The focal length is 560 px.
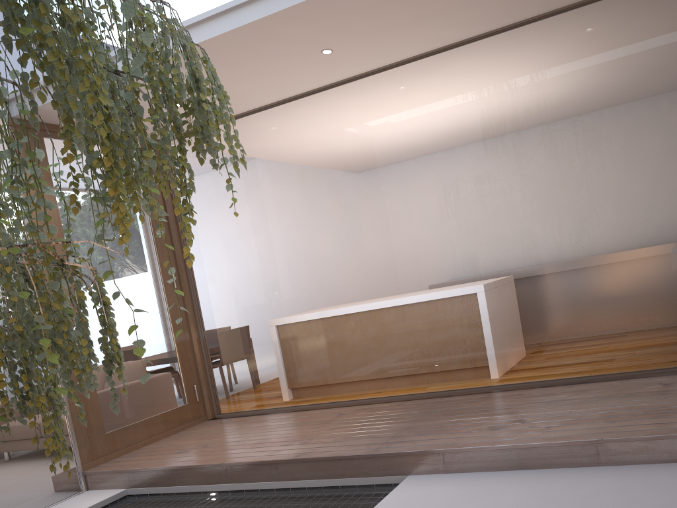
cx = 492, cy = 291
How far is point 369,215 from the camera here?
166 inches

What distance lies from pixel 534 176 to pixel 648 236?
870mm

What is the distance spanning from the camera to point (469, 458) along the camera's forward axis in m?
2.90

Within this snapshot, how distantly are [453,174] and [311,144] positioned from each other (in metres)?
1.23

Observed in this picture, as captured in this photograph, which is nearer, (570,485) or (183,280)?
(570,485)

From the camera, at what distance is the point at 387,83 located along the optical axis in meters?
4.05

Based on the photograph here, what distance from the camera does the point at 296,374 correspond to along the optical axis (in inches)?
181

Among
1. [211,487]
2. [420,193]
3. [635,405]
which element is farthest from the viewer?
[420,193]

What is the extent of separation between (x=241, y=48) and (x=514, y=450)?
286cm

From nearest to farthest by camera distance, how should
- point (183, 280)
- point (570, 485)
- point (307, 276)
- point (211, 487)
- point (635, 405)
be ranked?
point (570, 485) → point (635, 405) → point (211, 487) → point (307, 276) → point (183, 280)

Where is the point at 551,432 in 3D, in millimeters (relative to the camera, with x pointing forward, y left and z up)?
(2877, -307, -731)

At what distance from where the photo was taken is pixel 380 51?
12.3ft

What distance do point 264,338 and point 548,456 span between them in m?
2.94

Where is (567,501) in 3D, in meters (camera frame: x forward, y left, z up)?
(2.38, -0.33, -0.90)

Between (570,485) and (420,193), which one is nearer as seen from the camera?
(570,485)

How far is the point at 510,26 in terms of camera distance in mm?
3711

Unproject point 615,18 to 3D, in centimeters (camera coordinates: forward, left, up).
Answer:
(350, -73, 172)

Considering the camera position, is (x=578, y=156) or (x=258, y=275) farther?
(x=258, y=275)

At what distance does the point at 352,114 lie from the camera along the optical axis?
4.17m

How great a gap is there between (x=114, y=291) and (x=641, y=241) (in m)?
3.92

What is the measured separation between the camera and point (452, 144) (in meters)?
3.94

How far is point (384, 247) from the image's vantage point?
4.20 m

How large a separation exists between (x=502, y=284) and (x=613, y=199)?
0.95 m
